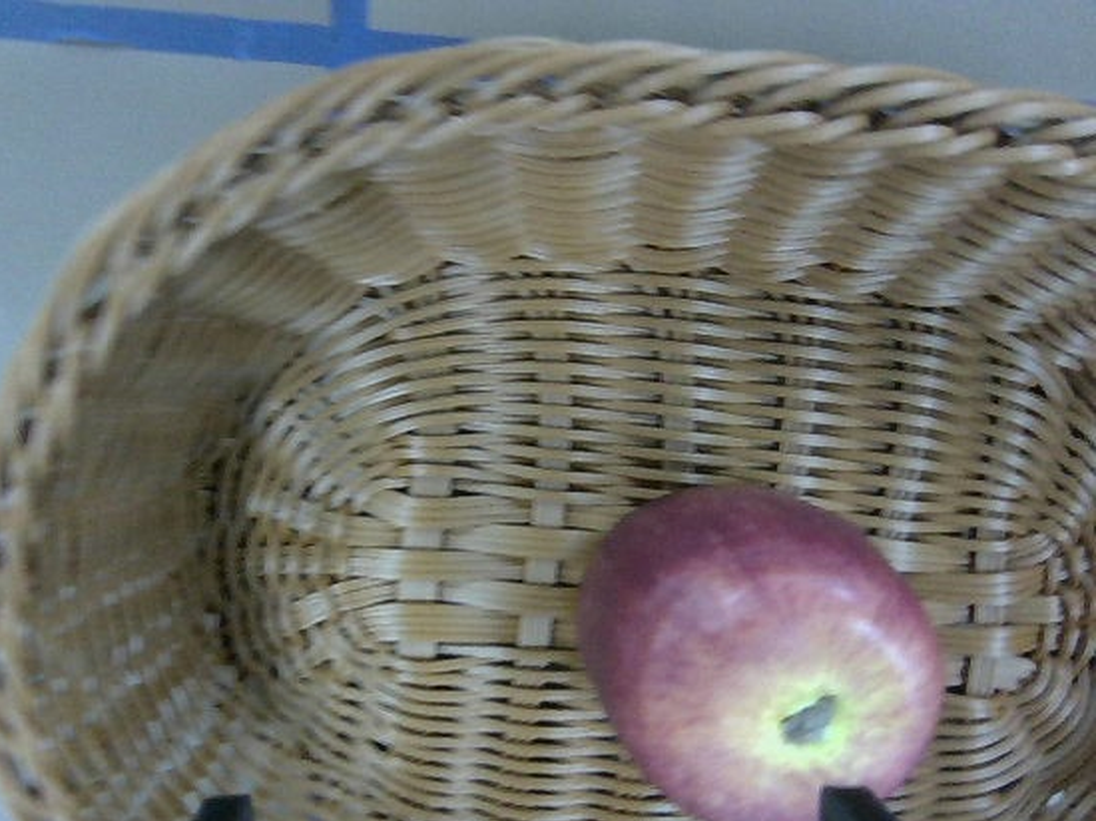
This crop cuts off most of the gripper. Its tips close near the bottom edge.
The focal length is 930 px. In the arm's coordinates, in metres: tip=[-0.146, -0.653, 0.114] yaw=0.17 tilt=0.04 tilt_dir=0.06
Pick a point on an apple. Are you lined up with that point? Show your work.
Apple: at (762, 656)
Going straight down, the gripper lands at: (496, 662)
Offset right in the picture ≈ 0.049 m
Offset up in the picture ≈ 0.019 m
Picture right, in the arm's axes = (cos(yaw), sin(yaw)) = (cos(0.17), sin(0.17)) = (0.986, 0.169)
Picture up, in the arm's axes = (-sin(yaw), cos(yaw)) = (-0.169, 0.986)
Move = offset right × picture right + offset up × picture up = 0.049 × (0.986, 0.169) + 0.019 × (-0.169, 0.986) = (0.045, 0.027) m
Target = tip + move = (-0.146, -0.653) + (0.045, 0.027) = (-0.101, -0.626) m
Distance to move = √(0.045² + 0.027²) = 0.052 m
Lined up (within 0.02 m)? 0.052 ≥ 0.02, so no
